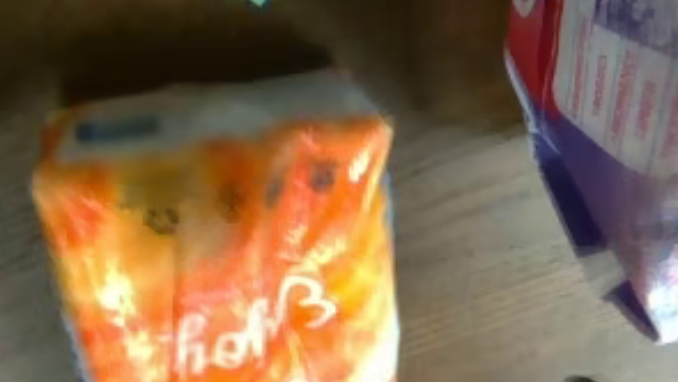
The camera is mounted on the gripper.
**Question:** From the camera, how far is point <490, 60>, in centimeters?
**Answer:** around 14cm

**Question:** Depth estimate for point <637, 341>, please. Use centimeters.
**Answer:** around 19cm

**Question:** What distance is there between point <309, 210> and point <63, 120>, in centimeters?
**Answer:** around 4cm

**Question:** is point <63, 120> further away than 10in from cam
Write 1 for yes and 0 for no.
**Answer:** 0

